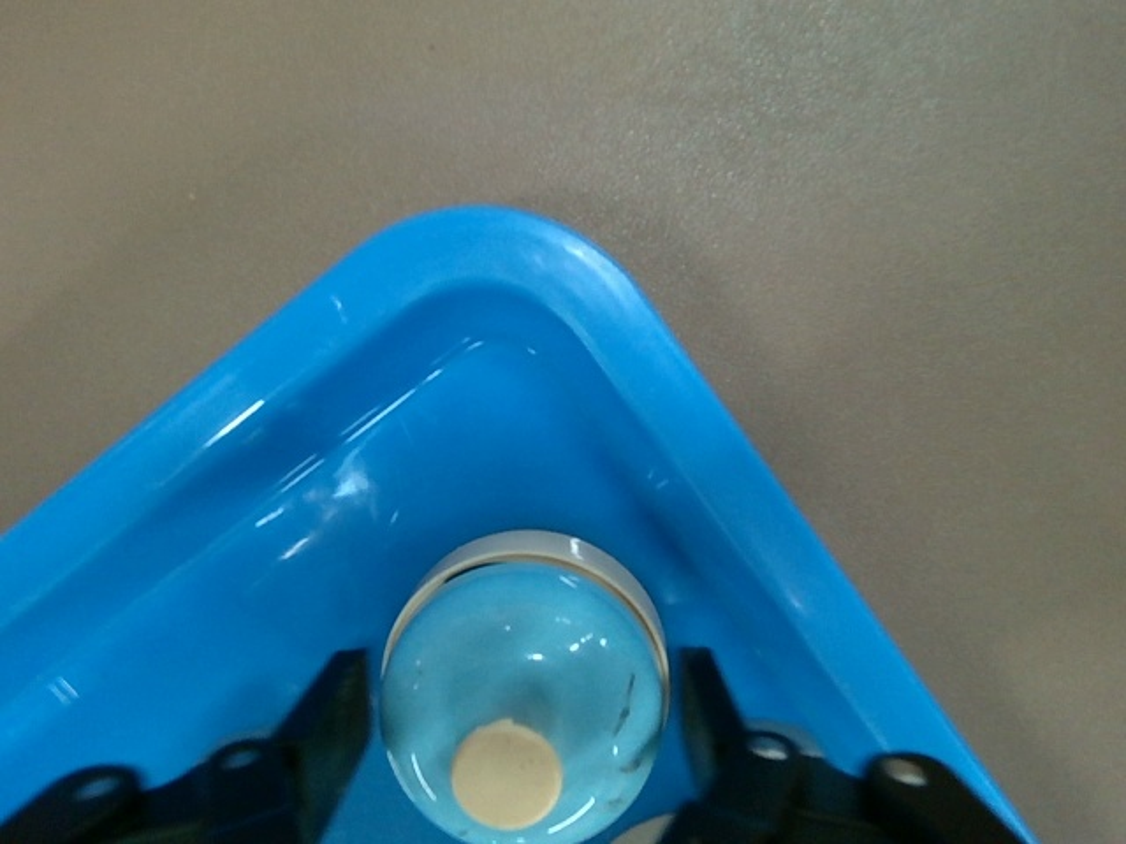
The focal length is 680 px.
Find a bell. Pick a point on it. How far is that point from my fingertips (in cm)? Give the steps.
Where the fingertips would meet: at (522, 672), depth: about 16.4 cm
Bell: at (525, 677), depth: about 12.3 cm
Forward = object depth - fingertip depth = 12.3 - 16.4 = -4.1 cm
Right of the fingertips: about 0.3 cm
Down from the fingertips: about -1.4 cm
Straight-line distance = sqrt(forward^2 + right^2 + down^2) = sqrt((-4.1)^2 + 0.3^2 + (-1.4)^2) = 4.3 cm
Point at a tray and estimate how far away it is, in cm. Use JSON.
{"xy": [264, 528], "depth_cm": 15.8}
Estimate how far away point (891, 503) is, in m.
0.156
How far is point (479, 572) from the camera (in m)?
0.133
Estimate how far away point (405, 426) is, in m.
0.153
